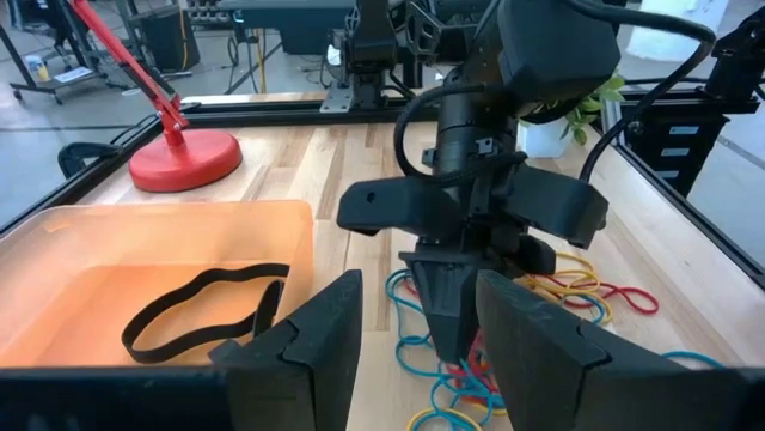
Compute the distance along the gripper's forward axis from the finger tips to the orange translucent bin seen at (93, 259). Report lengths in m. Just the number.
0.242
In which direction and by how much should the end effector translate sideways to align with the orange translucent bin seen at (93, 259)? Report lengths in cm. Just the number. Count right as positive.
-29.7
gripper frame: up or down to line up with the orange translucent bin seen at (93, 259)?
down
